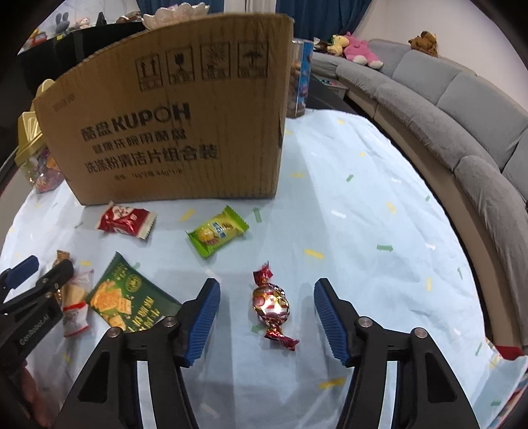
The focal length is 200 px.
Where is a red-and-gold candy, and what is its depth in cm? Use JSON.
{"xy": [270, 303], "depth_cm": 11.5}
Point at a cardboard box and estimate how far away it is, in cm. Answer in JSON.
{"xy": [178, 111], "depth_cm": 10.7}
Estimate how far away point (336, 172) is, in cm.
21.5
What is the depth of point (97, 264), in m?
0.13
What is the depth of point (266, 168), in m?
0.15
